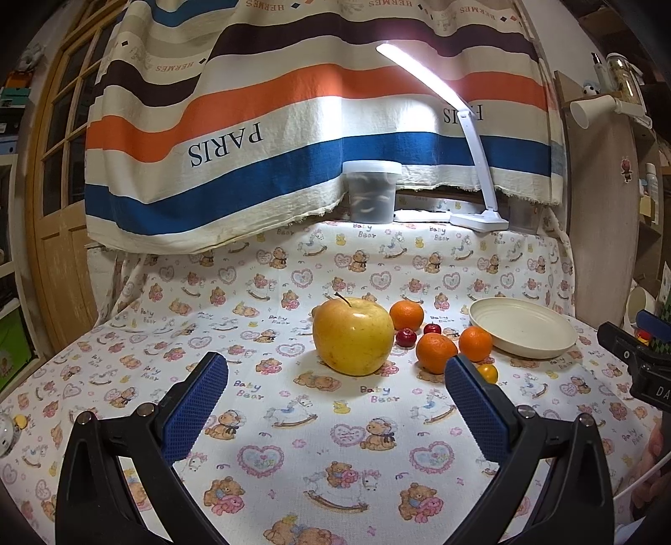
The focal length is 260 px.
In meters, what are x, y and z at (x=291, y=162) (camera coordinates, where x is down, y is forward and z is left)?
(-0.175, 0.354, 0.063)

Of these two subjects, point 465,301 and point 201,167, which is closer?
point 201,167

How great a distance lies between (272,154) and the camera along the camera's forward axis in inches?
13.65

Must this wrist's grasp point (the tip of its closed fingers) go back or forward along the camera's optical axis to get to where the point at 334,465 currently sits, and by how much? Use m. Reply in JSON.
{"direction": "forward", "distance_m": 0.023}

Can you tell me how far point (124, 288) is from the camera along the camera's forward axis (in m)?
0.382

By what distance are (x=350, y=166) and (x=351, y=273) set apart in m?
0.178

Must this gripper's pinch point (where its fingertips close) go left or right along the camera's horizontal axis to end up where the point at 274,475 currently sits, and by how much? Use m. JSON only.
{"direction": "left", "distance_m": 0.043}

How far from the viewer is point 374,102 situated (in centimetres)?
39.9

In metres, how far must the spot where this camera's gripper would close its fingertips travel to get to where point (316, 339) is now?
0.132

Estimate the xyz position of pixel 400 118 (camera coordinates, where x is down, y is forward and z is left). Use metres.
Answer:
(-0.295, 0.391, -0.121)

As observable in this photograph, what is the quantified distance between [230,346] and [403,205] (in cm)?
42.2

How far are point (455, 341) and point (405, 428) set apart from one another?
0.590ft

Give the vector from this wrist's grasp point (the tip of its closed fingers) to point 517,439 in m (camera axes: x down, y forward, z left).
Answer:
(0.011, -0.082, -0.053)

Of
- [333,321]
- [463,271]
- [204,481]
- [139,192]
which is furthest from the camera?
[463,271]

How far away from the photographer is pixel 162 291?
1.323 ft

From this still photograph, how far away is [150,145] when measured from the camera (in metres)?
0.311

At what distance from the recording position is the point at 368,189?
400 mm

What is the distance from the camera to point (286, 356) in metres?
0.299

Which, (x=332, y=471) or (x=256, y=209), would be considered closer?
(x=332, y=471)

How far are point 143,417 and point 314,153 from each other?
0.378 metres

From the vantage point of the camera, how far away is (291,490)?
131 mm

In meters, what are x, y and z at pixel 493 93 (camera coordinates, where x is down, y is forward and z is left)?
(-0.350, 0.318, -0.300)

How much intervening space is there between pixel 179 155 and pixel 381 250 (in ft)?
1.161

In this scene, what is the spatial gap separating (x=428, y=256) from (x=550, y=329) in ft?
0.839

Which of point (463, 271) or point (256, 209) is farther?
point (463, 271)

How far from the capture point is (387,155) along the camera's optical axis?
0.438m

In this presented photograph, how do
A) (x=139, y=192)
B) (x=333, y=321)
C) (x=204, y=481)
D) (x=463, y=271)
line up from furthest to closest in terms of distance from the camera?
(x=463, y=271)
(x=139, y=192)
(x=333, y=321)
(x=204, y=481)
